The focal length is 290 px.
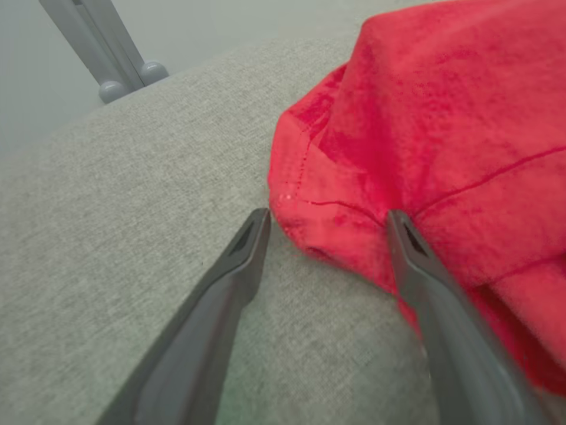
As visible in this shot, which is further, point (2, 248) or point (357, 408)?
point (2, 248)

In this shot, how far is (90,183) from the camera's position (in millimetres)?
144

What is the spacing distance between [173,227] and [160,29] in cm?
47.0

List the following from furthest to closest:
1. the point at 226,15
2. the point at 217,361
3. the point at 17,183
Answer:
the point at 226,15
the point at 17,183
the point at 217,361

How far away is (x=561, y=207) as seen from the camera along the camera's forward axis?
70 mm

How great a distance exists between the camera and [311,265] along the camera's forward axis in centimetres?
10.0

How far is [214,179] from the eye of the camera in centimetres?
13.0

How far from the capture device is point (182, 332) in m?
0.064

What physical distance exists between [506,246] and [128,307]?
11.9 centimetres

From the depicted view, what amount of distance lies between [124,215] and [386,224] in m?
0.105

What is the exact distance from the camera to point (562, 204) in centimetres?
7.0

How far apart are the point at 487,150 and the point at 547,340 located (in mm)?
56

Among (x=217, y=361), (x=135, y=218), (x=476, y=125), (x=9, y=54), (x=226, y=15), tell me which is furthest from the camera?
(x=226, y=15)

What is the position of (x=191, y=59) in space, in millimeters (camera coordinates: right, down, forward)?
(-157, -266, 509)

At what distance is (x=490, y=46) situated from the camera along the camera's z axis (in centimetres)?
8.8

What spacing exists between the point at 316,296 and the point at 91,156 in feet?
0.456

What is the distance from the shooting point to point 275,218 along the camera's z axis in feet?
0.349

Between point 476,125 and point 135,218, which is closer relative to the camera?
point 476,125

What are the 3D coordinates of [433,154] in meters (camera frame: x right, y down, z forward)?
(0.052, -0.020, 0.093)

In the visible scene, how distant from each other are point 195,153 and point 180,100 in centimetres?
5.7

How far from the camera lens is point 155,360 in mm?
59

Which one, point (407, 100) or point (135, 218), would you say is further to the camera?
point (135, 218)

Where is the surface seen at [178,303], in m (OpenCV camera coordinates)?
(-0.033, 0.029, 0.099)
